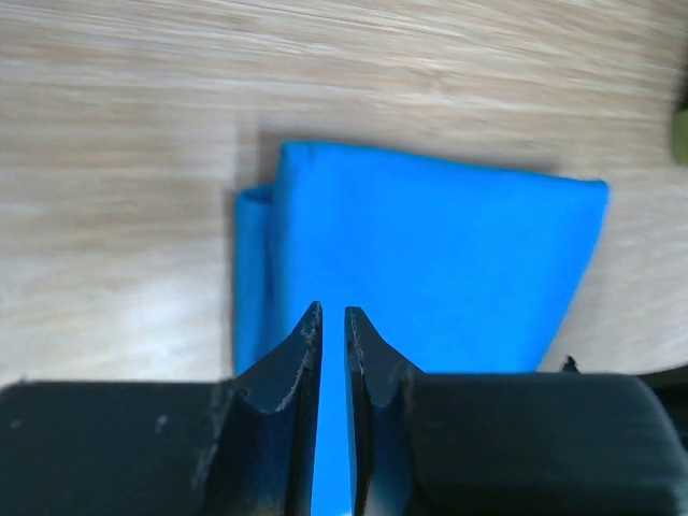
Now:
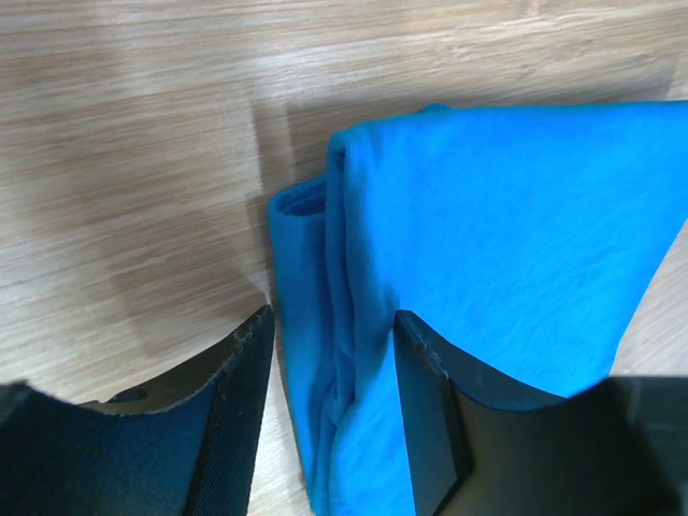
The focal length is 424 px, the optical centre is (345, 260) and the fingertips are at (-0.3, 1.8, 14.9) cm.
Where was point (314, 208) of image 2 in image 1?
[267, 198]
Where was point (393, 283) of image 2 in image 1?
[313, 261]
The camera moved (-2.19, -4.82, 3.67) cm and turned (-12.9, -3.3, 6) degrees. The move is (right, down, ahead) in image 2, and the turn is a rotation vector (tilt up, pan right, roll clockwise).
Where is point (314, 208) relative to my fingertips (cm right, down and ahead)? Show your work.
In image 1: (267, 198)
Lens distortion: small
Without the rotation = (267, 198) rotated by (12.9, 3.3, -6) degrees = (277, 105)
Disparity in y = 105 - 208 = -103 px
Pixels from centre = 105 - 260 = -155 px
Depth = (focal length × move down - pixels from centre × move ahead) / disparity = (424 × (-4.82) - (-155) × 3.67) / (-103) = (-2043.68 - (-568.85)) / (-103) = -1474.83 / (-103) = 14.3 cm
Right of the camera = (x - centre x) × depth / focal length = (314 - 345) × 14.3 / 424 = -1.0 cm
Down from the camera = (y - centre y) × depth / focal length = (208 - 260) × 14.3 / 424 = -1.8 cm
From the fingertips = (right, down, depth) - fingertips = (-1.0, -1.8, 14.3) - (-0.3, 1.8, 14.9) = (-0.7, -3.6, -0.6) cm
Between the fingers? no
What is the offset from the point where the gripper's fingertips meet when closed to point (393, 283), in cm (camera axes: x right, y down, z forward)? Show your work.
In image 1: (313, 261)
Lens distortion: small
Without the rotation = (313, 261) rotated by (12.9, 3.3, -6) degrees = (332, 166)
Disparity in y = 166 - 283 = -117 px
Pixels from centre = 166 - 260 = -94 px
Depth = (focal length × move down - pixels from centre × move ahead) / disparity = (424 × (-4.82) - (-94) × 3.67) / (-117) = (-2043.68 - (-344.98)) / (-117) = -1698.7 / (-117) = 14.5 cm
Right of the camera = (x - centre x) × depth / focal length = (393 - 345) × 14.5 / 424 = 1.6 cm
Down from the camera = (y - centre y) × depth / focal length = (283 - 260) × 14.5 / 424 = 0.8 cm
From the fingertips = (right, down, depth) - fingertips = (1.6, 0.8, 14.5) - (-0.3, 1.8, 14.9) = (1.9, -1.0, -0.4) cm
Between the fingers? maybe
